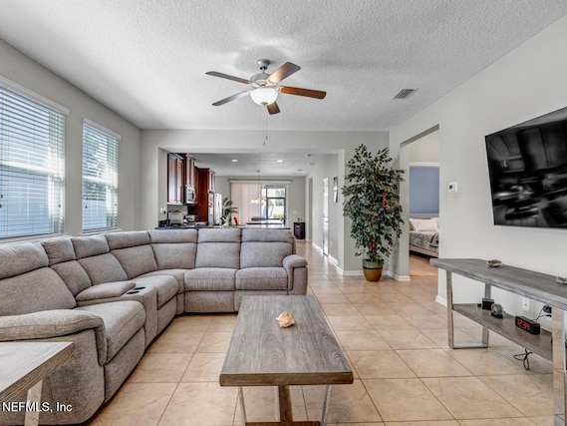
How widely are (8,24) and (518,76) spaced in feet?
14.0

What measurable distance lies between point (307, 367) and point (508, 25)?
290 cm

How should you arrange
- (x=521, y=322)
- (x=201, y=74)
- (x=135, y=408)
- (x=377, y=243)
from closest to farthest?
(x=135, y=408) < (x=521, y=322) < (x=201, y=74) < (x=377, y=243)

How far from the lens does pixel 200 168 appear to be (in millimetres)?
8352

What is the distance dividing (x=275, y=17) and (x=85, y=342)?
2511 mm

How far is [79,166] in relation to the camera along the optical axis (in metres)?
3.37

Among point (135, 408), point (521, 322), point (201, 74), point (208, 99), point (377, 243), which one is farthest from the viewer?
point (377, 243)

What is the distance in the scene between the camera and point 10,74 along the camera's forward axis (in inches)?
97.0

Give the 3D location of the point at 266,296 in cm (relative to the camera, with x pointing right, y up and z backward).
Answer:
(-15, -75, -253)

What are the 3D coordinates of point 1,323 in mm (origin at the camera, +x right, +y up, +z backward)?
(-1501, -589, -1489)

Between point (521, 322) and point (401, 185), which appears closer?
point (521, 322)

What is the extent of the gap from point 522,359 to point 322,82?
325cm

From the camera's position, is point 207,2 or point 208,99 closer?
point 207,2

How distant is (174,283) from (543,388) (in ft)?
10.7

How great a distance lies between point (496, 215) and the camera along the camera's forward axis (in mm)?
2683

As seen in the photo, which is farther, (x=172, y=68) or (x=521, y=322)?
(x=172, y=68)

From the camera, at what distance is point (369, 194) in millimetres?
4762

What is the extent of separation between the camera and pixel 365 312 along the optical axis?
3.46 meters

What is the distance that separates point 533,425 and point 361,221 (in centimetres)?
330

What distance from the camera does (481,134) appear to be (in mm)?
2982

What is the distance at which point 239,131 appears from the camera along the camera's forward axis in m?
5.12

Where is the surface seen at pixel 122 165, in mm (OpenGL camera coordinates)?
(-2561, 757, -4466)

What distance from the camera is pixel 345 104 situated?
3.93m
